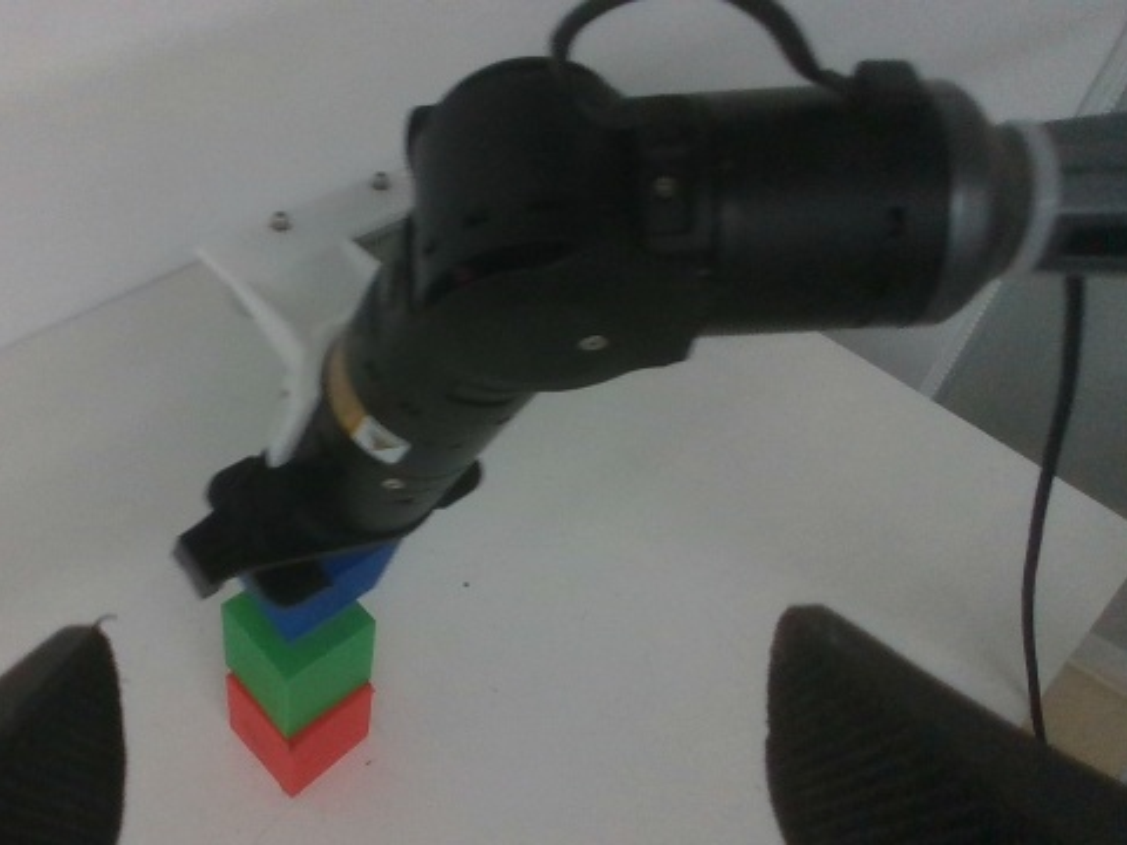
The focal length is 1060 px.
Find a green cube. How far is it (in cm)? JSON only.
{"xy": [301, 672], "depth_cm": 44.7}
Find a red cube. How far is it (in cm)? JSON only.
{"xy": [297, 759], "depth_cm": 49.7}
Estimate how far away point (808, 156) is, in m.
0.227
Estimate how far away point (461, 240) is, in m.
0.234
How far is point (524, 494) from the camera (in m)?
0.672
